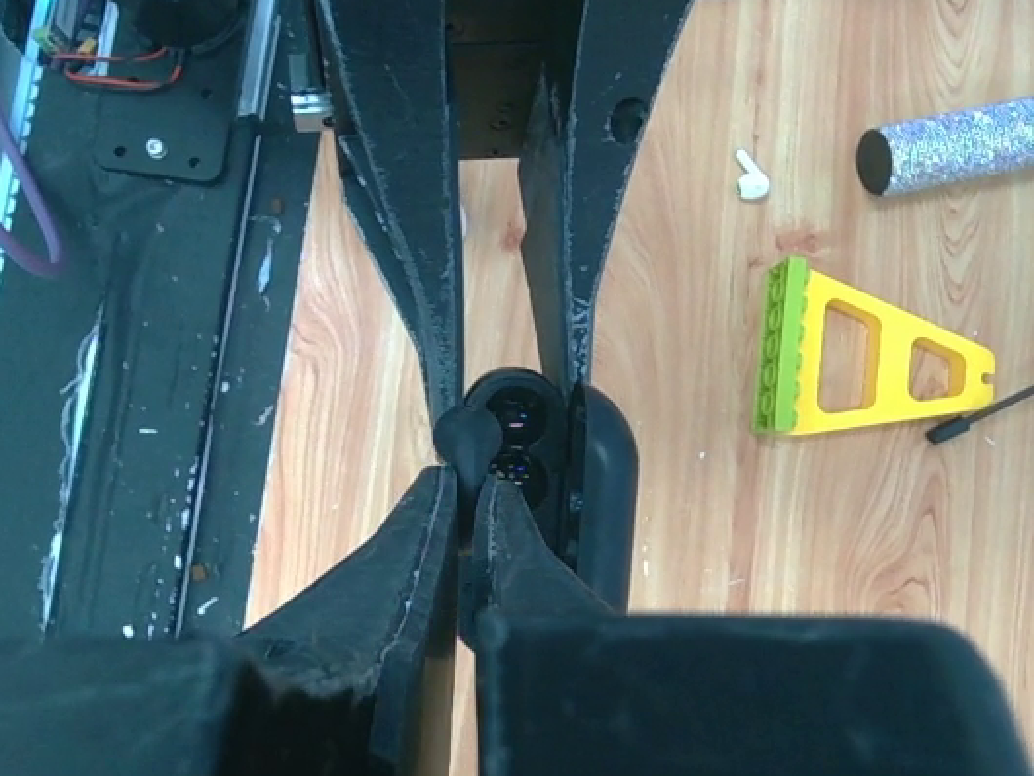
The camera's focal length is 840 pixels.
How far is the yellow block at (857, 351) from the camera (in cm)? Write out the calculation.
Real size ≈ 13.6 cm
Endpoints: (764, 342), (993, 366)
Apparent size = √((993 − 764)² + (366 − 342)²) = 230 px
Distance = focal length × real size ÷ apparent size = 840 × 13.6 ÷ 230 = 49.7 cm
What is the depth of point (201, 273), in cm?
45.7
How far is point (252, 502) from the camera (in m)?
0.451
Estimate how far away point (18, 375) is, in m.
0.439
